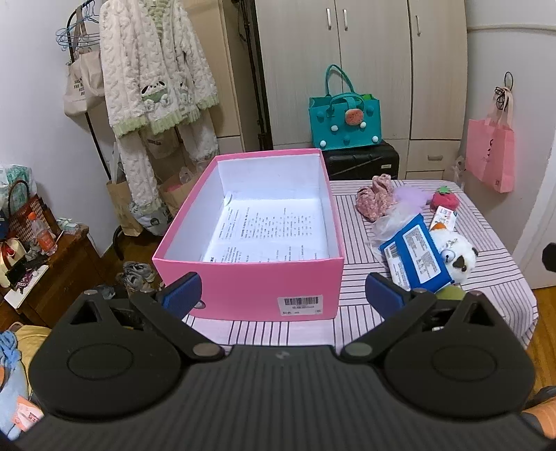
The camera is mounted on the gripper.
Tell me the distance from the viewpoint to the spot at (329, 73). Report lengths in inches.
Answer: ~39.9 inches.
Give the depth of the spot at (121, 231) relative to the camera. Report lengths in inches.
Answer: ~54.9 inches.
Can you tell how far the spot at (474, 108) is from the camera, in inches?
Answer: ~38.0 inches.
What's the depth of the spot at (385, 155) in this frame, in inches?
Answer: ~39.8 inches.
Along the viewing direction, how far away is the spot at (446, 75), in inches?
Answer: ~37.5 inches.
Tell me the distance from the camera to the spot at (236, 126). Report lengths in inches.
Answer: ~50.9 inches.
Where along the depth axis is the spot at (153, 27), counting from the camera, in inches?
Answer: ~27.9 inches.
